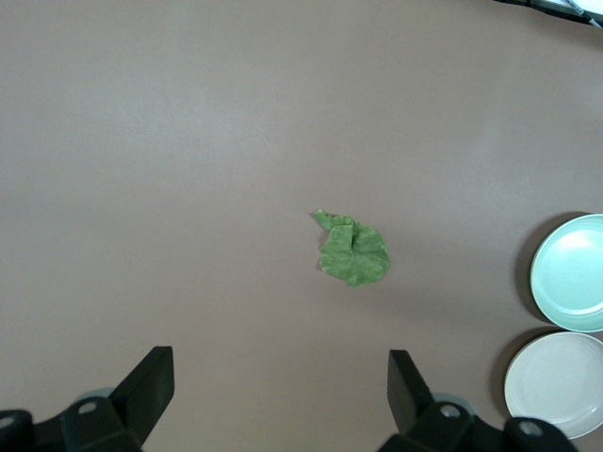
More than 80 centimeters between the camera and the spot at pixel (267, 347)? No
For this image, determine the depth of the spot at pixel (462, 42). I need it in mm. 564
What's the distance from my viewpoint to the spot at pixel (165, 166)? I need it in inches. 23
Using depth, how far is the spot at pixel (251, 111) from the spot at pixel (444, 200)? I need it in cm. 34
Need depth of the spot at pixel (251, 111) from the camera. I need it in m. 0.58
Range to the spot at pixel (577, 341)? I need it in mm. 617
